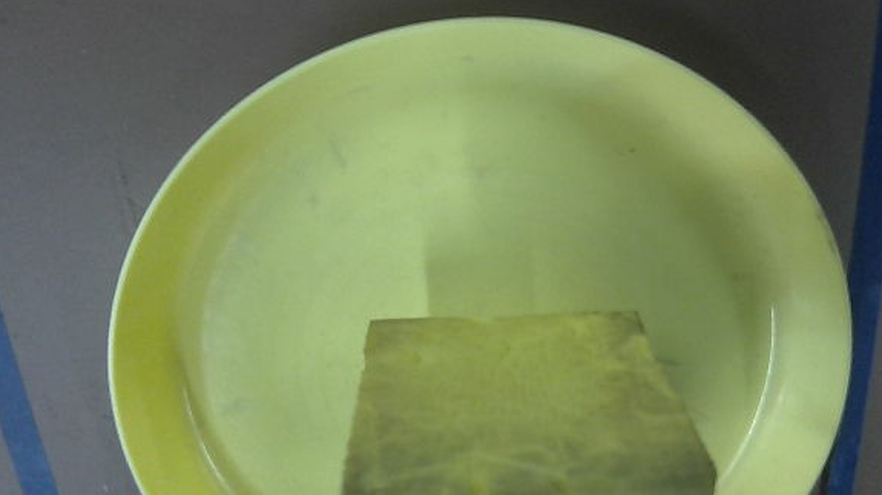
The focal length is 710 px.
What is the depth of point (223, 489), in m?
0.199
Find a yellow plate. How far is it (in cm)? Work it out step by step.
Location: (459, 166)
Opposite edges: (111, 329), (840, 272)
Apparent size = √((840 − 111)² + (329 − 272)²) = 731 px
Real size ≈ 17.7 cm
Distance = focal length × real size ÷ apparent size = 710 × 17.7 ÷ 731 = 17.2 cm
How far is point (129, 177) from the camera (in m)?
0.177
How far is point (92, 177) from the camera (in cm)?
17.6
